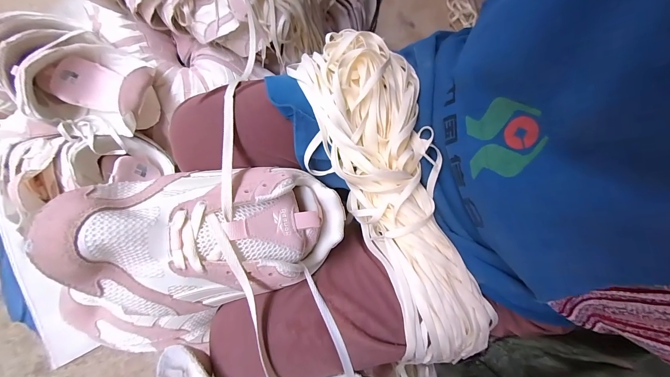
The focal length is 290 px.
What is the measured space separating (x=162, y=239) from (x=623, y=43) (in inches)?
12.52

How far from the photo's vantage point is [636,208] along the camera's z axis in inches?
6.15

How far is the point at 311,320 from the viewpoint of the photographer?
25.1 centimetres

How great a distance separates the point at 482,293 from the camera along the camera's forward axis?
11.70 inches

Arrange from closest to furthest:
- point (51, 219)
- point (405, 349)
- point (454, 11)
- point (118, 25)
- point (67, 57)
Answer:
point (51, 219), point (405, 349), point (67, 57), point (118, 25), point (454, 11)

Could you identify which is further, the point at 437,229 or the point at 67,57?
the point at 67,57

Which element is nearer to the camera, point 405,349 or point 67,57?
point 405,349

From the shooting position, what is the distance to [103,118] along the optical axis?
1.777 ft

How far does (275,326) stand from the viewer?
24.4cm

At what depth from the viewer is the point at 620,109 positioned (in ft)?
0.510

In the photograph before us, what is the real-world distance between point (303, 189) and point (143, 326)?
21.2cm

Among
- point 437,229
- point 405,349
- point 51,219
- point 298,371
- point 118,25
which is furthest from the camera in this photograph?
point 118,25

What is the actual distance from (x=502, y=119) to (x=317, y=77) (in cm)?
18.5

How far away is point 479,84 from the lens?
0.809 feet

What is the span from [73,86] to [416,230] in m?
0.650

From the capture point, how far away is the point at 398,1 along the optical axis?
85.2cm

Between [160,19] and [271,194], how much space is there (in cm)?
58.1

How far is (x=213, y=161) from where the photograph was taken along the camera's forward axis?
28.1 cm

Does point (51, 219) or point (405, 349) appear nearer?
point (51, 219)

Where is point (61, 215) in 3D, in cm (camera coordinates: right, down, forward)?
(-19.1, 1.9, 19.9)

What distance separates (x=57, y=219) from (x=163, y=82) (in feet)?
1.664

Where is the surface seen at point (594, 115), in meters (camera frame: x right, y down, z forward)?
(0.154, -0.044, 0.170)

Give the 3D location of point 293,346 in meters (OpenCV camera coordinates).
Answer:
(-0.035, 0.135, 0.244)
